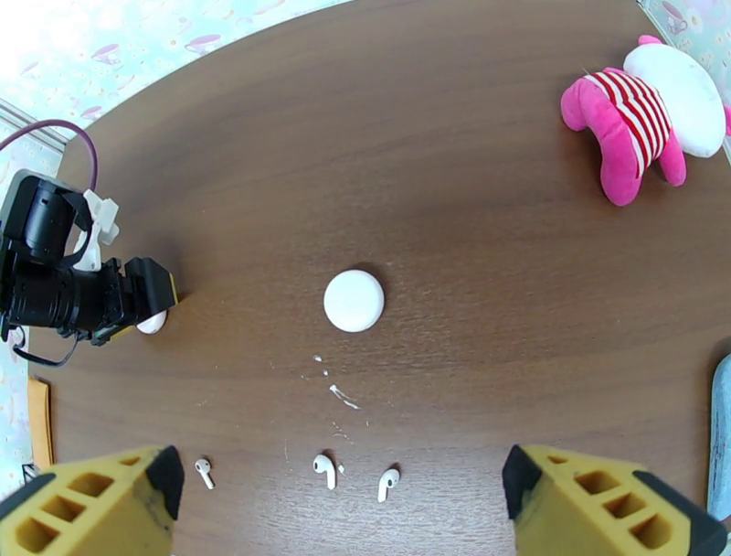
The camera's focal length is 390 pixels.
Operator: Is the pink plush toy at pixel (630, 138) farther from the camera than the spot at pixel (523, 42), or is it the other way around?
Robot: That would be the spot at pixel (523, 42).
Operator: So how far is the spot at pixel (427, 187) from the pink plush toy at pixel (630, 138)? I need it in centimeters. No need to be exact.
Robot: About 19 cm apart.
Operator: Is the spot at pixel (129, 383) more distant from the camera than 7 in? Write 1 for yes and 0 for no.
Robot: 1
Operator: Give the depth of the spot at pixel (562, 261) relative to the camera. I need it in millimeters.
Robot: That's 275 mm.
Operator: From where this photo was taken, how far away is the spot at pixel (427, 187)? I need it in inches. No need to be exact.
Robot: Depth: 13 in.
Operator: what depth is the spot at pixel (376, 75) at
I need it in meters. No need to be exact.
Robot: Close to 0.38 m.
